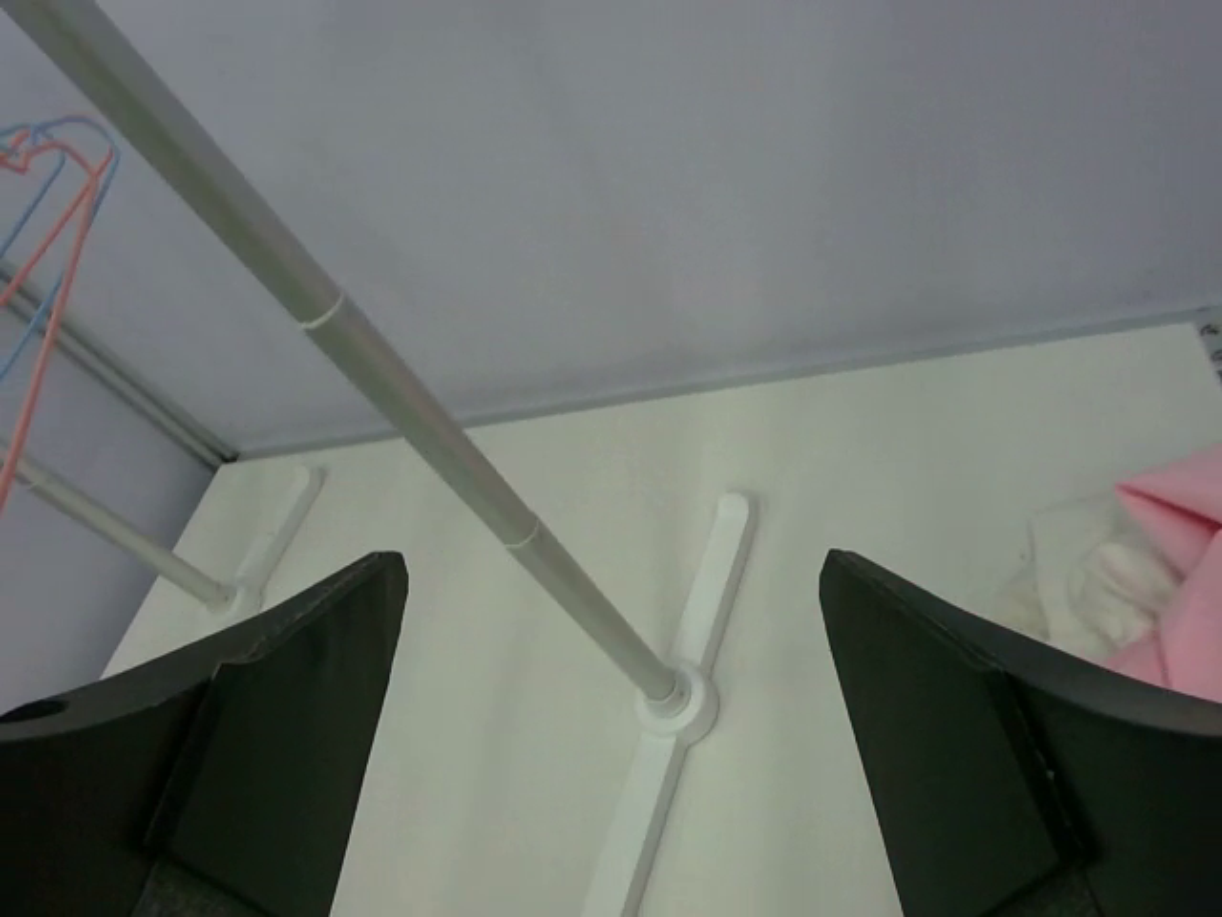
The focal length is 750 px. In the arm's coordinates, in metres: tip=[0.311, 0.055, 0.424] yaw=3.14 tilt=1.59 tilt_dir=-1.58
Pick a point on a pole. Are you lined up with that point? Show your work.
Pole: pixel (73, 33)
Where the gripper would land if lowered vertically: below the image
Gap right in the image ≈ -0.116 m
Gap up in the image ≈ 0.137 m
Image right, in the arm's axes = (cos(yaw), sin(yaw)) = (cos(3.14), sin(3.14)) = (-1.000, 0.002)
Image up, in the arm's axes = (-sin(yaw), cos(yaw)) = (-0.002, -1.000)
Move = gap right × image right + gap up × image up = -0.116 × (-1.000, 0.002) + 0.137 × (-0.002, -1.000) = (0.116, -0.137) m
Target = tip + move = (0.311, 0.055) + (0.116, -0.137) = (0.427, -0.082) m
Length of the move = √(0.116² + (-0.137)²) = 0.180 m
Lined up (within 0.02 m)? 0.180 ≥ 0.02, so no
